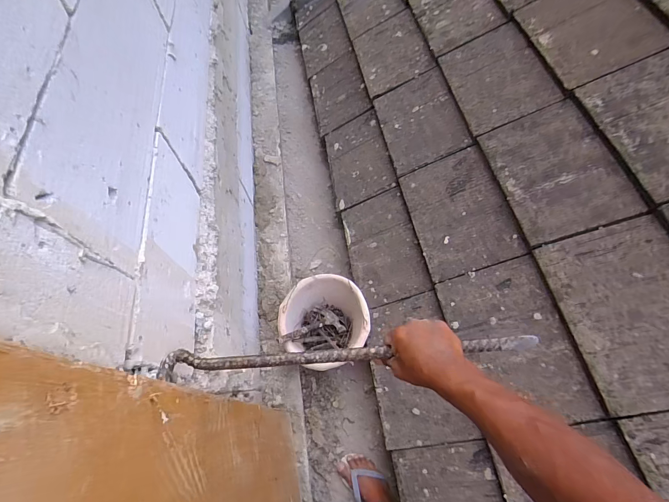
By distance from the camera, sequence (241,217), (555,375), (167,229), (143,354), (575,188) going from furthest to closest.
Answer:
(241,217) → (575,188) → (555,375) → (167,229) → (143,354)

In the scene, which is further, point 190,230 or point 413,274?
point 413,274

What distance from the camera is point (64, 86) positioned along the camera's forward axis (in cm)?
39.4

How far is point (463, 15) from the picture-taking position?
4.086ft

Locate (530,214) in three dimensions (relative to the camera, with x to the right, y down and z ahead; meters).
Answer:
(0.511, -0.095, 0.882)

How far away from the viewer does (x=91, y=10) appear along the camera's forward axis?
1.547 feet

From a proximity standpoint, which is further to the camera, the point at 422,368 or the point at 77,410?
the point at 422,368

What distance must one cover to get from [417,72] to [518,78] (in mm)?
375

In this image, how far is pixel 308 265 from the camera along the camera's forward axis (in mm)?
1357

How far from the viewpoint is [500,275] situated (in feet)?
2.94

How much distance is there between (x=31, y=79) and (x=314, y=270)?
1.06 m

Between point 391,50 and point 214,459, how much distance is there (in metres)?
1.49

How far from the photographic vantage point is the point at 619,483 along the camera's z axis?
0.27 meters

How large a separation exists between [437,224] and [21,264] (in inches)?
36.66

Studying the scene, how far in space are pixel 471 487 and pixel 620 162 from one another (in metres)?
0.87

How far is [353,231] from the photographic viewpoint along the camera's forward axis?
1216 millimetres

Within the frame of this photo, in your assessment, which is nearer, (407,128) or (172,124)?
(172,124)

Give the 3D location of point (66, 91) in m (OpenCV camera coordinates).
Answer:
(-0.314, -0.186, 0.395)

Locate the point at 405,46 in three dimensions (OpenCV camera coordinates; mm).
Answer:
(283, -819, 1355)

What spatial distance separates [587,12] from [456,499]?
1.40 metres

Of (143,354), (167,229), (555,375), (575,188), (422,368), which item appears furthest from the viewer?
(575,188)

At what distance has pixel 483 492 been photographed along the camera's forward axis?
783mm

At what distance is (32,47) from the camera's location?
354mm
